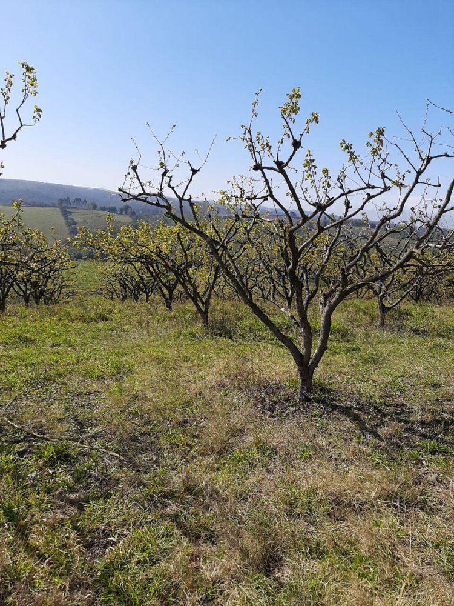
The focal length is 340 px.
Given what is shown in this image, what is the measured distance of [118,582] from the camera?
2.65 m

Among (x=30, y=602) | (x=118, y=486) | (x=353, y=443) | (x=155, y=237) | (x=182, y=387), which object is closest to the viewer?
(x=30, y=602)

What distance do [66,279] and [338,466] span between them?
23.0 metres

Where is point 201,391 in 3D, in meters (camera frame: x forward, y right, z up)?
(5.93, -0.45, -1.57)

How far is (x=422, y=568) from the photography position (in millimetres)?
2695

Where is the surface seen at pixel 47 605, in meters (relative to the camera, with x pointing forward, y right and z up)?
(2.45, -1.31, -2.21)

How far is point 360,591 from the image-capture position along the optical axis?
8.09ft

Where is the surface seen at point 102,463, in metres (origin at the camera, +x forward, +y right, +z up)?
(4.05, -1.50, -1.94)

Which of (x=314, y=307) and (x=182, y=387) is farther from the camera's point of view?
(x=314, y=307)

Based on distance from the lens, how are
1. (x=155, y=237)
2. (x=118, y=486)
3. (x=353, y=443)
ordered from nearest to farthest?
(x=118, y=486), (x=353, y=443), (x=155, y=237)

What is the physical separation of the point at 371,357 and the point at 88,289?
41.9 meters

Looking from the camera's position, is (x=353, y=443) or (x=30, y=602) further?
(x=353, y=443)

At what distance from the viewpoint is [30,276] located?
14.5 metres

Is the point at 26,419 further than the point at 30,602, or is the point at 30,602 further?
the point at 26,419

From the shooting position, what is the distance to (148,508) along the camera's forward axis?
3.42 meters

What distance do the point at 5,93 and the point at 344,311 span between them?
11985 mm

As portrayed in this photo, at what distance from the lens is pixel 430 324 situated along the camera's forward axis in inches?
438

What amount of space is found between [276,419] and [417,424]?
2.02 m

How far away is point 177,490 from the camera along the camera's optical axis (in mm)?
3629

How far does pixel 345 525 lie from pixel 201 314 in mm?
8319

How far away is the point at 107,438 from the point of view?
4566 mm

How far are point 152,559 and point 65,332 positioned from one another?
320 inches

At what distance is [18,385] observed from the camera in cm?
599
